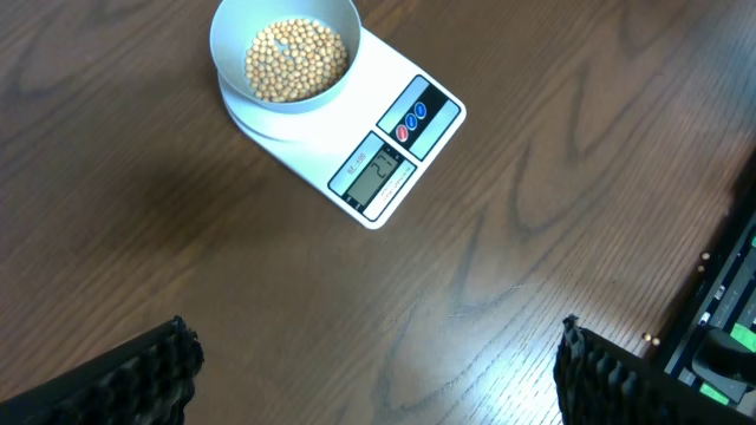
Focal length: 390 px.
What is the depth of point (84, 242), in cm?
35.2
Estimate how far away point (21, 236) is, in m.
0.352
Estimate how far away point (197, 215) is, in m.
0.361
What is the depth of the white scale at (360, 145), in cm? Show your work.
Real span ≈ 15.2 cm
Edges: (289, 167), (385, 44)
Span in pixels = √((385 − 289)² + (167 − 44)²) = 156 px
Depth = focal length × real span / span in pixels = 390 × 15.2 / 156 = 38.0 cm
